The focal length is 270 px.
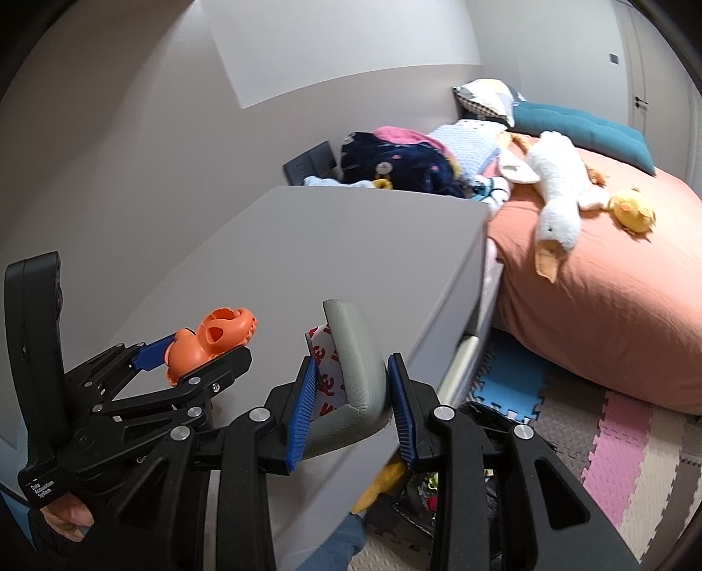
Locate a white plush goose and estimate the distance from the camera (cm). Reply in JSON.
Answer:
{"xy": [557, 193], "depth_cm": 61.3}

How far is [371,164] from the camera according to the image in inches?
23.86

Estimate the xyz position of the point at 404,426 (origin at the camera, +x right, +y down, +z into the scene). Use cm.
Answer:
(1.7, 4.2, 7.8)

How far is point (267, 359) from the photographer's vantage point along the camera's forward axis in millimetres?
250

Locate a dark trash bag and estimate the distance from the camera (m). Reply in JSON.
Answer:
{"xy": [417, 505], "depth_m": 0.541}

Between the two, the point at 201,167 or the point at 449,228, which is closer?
the point at 449,228

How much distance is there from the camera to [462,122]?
125.9 centimetres

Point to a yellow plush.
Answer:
(632, 211)

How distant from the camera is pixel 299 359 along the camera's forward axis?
0.24m

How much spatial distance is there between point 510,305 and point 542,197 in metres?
0.41

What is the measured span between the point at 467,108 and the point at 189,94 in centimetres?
164.7

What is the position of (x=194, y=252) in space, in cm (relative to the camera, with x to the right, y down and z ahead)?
(-33.2, -9.1, 48.8)

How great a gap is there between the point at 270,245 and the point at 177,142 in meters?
0.31

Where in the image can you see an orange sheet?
[614, 281]

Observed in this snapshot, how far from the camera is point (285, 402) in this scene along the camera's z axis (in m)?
0.09

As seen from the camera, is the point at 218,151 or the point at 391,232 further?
the point at 218,151

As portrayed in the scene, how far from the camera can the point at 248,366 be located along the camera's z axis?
6.19 inches

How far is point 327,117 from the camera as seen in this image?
646 mm

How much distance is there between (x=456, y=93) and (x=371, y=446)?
6.023 feet

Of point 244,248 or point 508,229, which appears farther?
point 508,229

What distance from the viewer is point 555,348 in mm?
698
